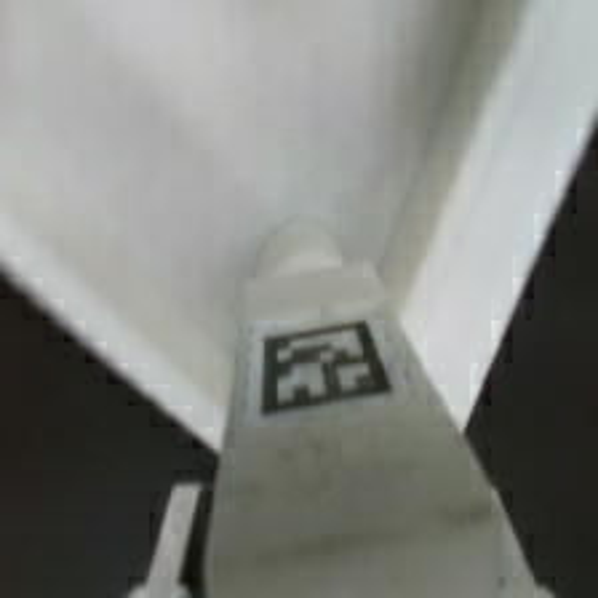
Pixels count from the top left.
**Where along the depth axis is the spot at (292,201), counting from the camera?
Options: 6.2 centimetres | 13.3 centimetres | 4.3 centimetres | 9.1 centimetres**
13.3 centimetres

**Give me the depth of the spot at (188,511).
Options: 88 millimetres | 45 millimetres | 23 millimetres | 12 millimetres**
88 millimetres

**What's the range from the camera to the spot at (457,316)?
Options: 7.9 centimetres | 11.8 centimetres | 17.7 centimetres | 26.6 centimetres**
11.8 centimetres

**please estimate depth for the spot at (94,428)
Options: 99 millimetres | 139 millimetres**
139 millimetres

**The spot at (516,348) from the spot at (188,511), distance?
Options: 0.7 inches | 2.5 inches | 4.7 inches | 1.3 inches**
4.7 inches

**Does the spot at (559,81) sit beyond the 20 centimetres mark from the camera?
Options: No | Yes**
No

